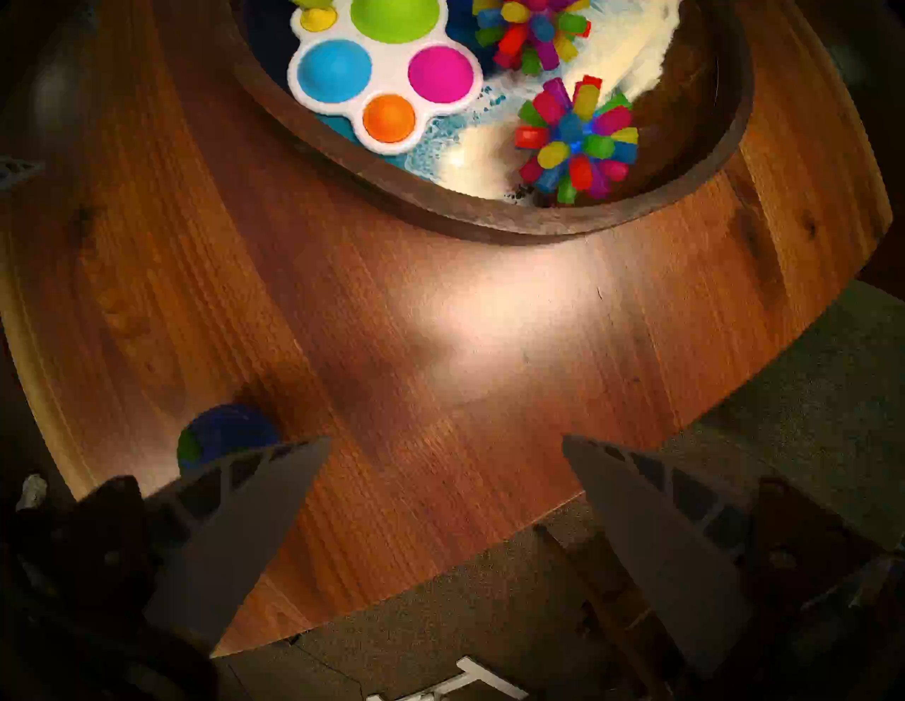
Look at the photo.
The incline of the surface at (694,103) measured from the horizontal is 1 degree.
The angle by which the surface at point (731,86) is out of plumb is 5 degrees.
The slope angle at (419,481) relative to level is 0 degrees.
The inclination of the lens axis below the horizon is 79 degrees.
